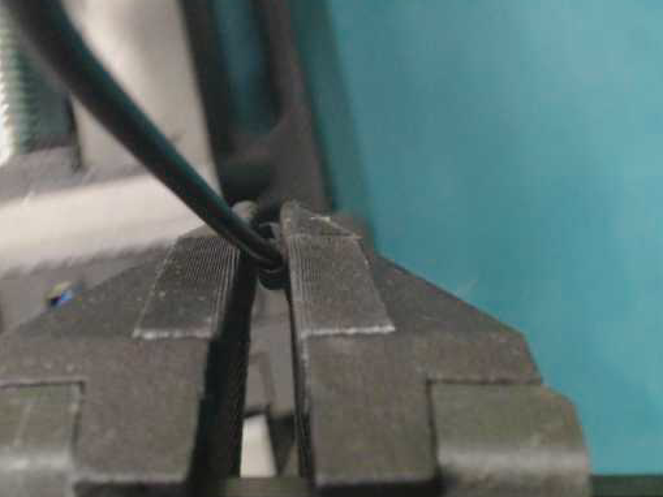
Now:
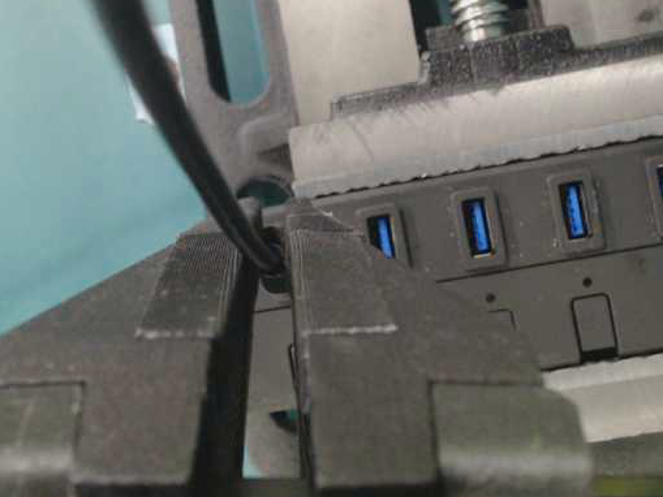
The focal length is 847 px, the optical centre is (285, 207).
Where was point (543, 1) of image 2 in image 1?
[82, 126]
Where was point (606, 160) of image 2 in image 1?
[92, 271]
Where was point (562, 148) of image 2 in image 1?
[56, 261]
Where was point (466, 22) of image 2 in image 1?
out of view
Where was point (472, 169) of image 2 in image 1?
out of view
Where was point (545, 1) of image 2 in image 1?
[84, 126]
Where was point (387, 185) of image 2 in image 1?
out of view
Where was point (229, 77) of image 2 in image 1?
out of view
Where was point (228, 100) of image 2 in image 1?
out of view
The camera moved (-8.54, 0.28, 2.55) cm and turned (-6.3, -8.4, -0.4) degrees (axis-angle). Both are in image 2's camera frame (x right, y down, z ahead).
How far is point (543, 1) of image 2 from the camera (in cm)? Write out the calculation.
In image 1: (82, 126)
Lens distortion: small
Corrected for the turn = (82, 126) rotated by (6.3, 8.4, 0.4) degrees = (208, 33)
Disparity in x = 208 − 543 = -335 px
Pixels from centre = 208 − 285 = -77 px
Depth = (focal length × move right − pixels from centre × move ahead) / disparity = (847 × (-8.54) − (-77) × 2.55) / (-335) = (-7233.38 − (-196.35)) / (-335) = -7037.03 / (-335) = 21.0 cm
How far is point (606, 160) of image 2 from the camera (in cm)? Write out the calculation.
In image 1: (92, 271)
Lens distortion: small
Corrected for the turn = (92, 271) rotated by (6.3, 8.4, 0.4) degrees = (220, 176)
Disparity in x = 220 − 606 = -386 px
Pixels from centre = 220 − 285 = -65 px
Depth = (focal length × move right − pixels from centre × move ahead) / disparity = (847 × (-8.54) − (-65) × 2.55) / (-386) = (-7233.38 − (-165.75)) / (-386) = -7067.63 / (-386) = 18.3 cm
